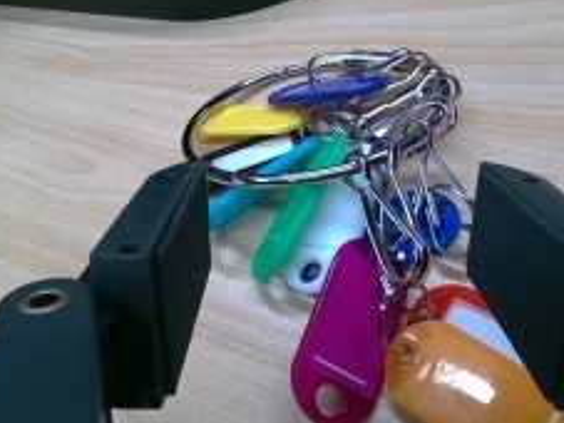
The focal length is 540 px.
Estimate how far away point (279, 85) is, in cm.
21.2
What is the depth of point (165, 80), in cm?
23.1
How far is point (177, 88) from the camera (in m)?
0.23
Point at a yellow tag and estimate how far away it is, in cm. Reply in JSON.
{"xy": [463, 391], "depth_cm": 11.2}
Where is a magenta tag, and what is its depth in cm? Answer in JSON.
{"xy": [339, 357], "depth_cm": 12.2}
